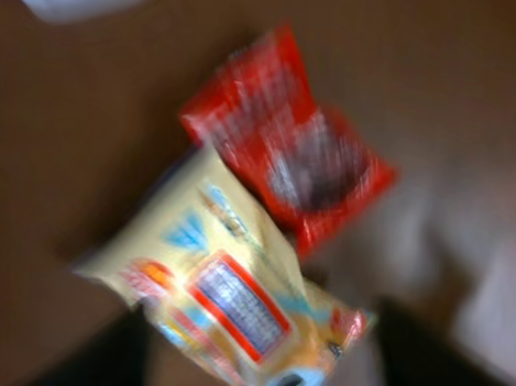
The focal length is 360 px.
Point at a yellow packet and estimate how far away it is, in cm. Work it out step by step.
Pixel: (200, 258)
Edges: (177, 345), (286, 241)
Span in the image = sqrt((286 - 177)^2 + (345 - 241)^2) = 151 px
Physical span: about 12.0 cm
Distance from the camera = focal length * physical span / span in the image = 360 * 12.0 / 151 = 28.6 cm
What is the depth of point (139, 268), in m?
0.264
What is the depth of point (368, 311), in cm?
33.9
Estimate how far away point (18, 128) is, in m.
0.272
